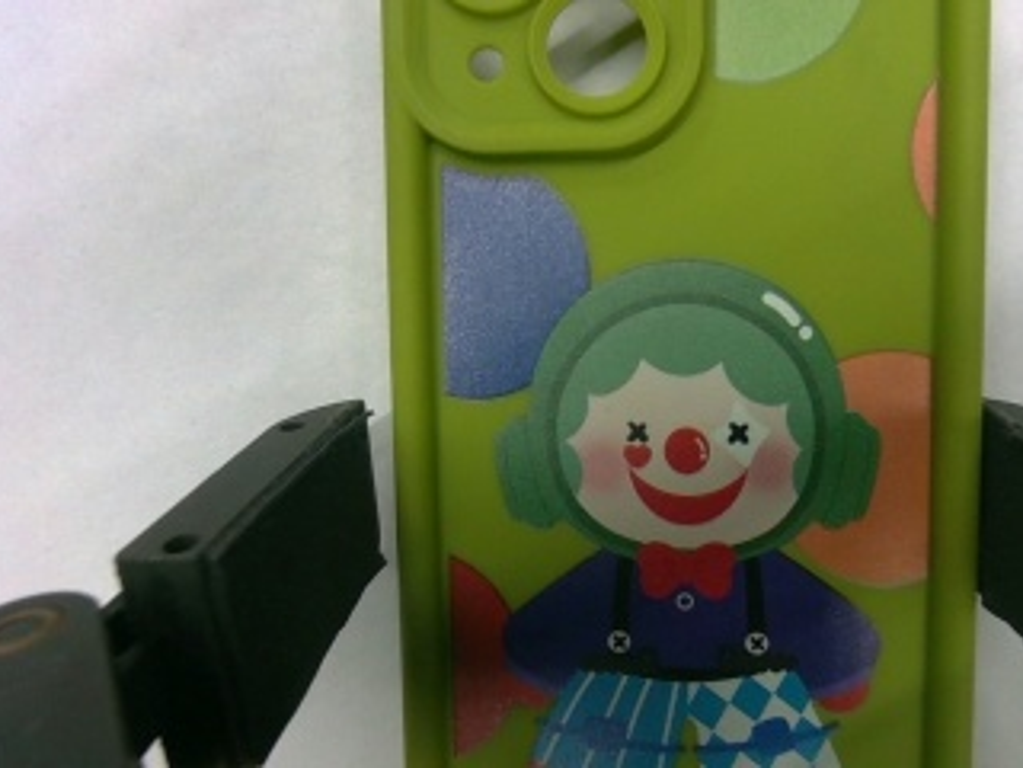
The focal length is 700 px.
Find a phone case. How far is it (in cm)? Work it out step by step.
Position in the image: (685, 168)
Endpoints: (394, 384), (976, 384)
Apparent size = 976 - 394 = 582 px
Actual size ~ 6.8 cm
Depth = focal length * actual size / apparent size = 700 * 6.8 / 582 = 8.2 cm
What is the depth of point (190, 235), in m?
0.104
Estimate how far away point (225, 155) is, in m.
0.103
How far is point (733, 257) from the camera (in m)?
0.081
